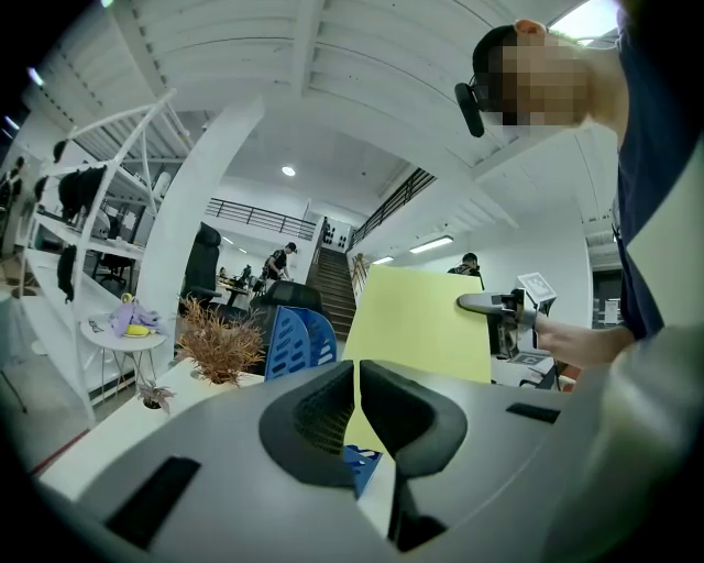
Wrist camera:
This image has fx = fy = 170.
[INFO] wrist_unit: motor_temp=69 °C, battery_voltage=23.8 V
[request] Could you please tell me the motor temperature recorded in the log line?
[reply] The recorded motor temperature is 69 °C.
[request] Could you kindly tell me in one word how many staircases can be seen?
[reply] One
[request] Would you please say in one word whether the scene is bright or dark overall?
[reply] Bright
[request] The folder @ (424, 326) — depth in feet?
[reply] 0.8 feet
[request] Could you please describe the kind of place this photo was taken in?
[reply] It is a large indoor workspace with white walls, a high ceiling and an upper level.
